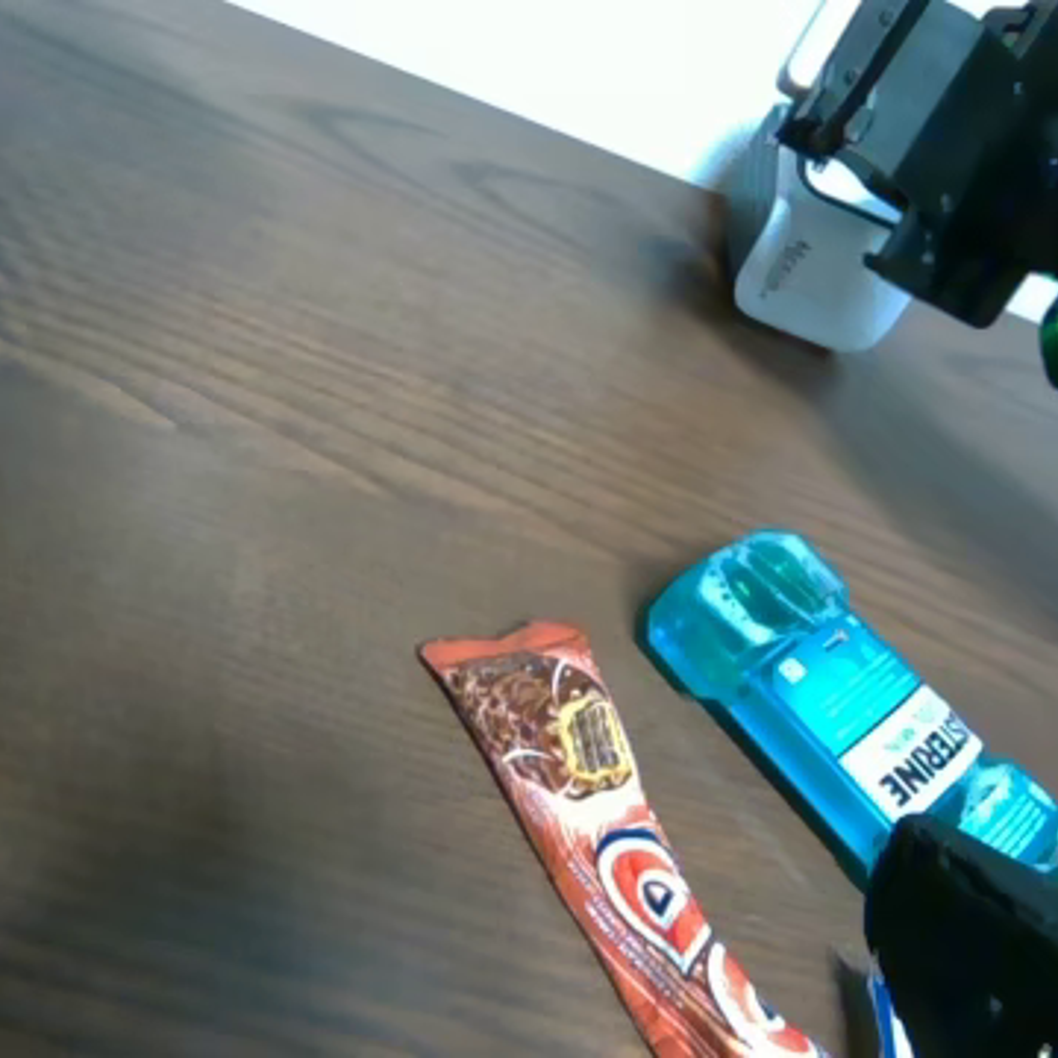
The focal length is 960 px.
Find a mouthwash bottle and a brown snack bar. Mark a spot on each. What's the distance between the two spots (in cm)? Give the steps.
Mouthwash bottle: at (818, 695), depth ≈ 28.5 cm
Brown snack bar: at (524, 686), depth ≈ 26.7 cm
Offset across the image ≈ 9.1 cm
Depth offset = 28.5 - 26.7 = 1.8 cm
Distance = √(offset across the image² + depth offset²) = √(9.1² + 1.8²) = 9.3 cm
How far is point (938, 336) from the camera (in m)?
0.566
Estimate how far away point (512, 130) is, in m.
0.549
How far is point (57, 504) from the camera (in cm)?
27.4
